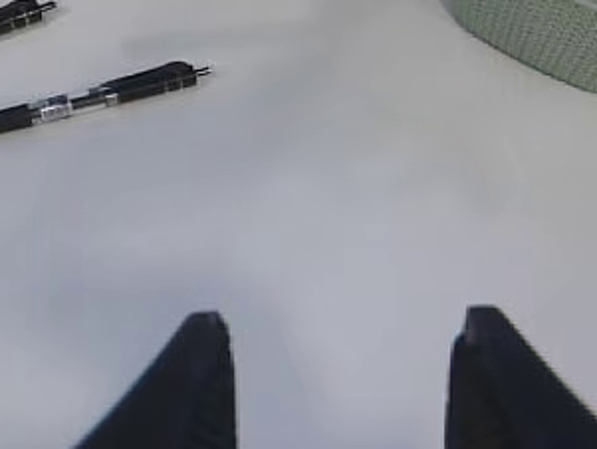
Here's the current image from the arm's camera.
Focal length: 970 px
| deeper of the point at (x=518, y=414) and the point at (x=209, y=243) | point at (x=209, y=243) |
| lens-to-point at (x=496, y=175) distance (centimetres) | 51 |
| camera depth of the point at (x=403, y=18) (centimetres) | 56 |
